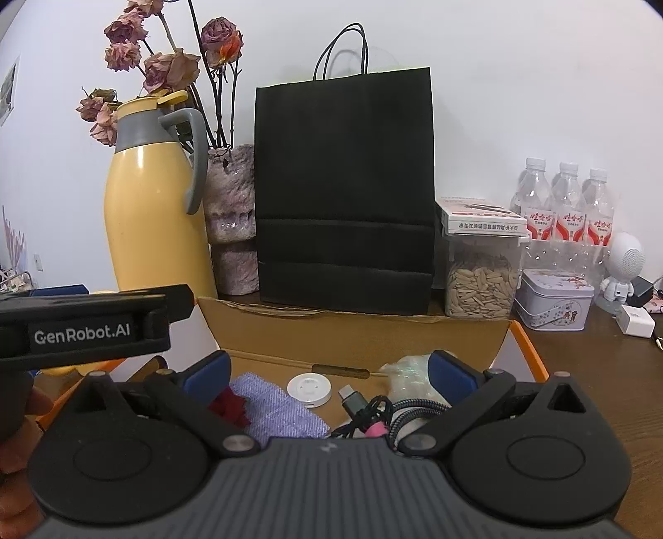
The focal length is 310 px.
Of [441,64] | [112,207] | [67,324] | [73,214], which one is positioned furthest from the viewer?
[73,214]

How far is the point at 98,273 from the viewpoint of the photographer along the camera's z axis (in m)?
0.799

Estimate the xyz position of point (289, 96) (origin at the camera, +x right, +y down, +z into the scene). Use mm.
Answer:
(-58, -253, 378)

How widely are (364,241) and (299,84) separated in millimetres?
241

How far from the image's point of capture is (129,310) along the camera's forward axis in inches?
4.07

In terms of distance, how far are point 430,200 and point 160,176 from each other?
1.070 ft

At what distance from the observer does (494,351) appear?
25.9 cm

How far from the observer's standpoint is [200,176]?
31.4cm

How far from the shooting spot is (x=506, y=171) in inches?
16.45

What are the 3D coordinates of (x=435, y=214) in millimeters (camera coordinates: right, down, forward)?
(137, -82, 383)

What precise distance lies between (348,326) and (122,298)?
0.213m

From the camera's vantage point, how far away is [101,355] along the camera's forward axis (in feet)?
0.302

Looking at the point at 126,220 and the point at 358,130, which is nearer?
the point at 126,220

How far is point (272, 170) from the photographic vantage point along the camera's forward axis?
417mm

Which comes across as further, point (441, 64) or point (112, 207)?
point (441, 64)

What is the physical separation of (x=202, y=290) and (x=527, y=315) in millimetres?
437

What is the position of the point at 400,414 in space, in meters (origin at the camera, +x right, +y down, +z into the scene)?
(0.043, 0.084, 0.173)

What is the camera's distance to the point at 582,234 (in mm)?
362

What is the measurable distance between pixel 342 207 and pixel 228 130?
0.254 metres

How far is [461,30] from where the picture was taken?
0.348 metres

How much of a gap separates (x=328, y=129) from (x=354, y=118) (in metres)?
0.038

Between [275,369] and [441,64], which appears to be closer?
[275,369]

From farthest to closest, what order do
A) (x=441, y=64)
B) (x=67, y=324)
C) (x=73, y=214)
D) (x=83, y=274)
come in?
(x=83, y=274) > (x=73, y=214) > (x=441, y=64) > (x=67, y=324)
